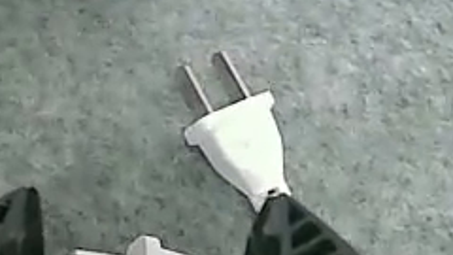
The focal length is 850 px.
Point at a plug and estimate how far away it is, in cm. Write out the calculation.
Pixel: (238, 140)
Edge pixels: (208, 159), (271, 94)
Size in the image = √((271 - 208)² + (159 - 94)²) = 91 px
Actual size ≈ 2.5 cm
Depth = focal length × actual size / size in the image = 850 × 2.5 / 91 = 23.4 cm
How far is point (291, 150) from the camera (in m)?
0.23
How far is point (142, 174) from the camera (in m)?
0.22
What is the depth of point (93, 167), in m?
0.21
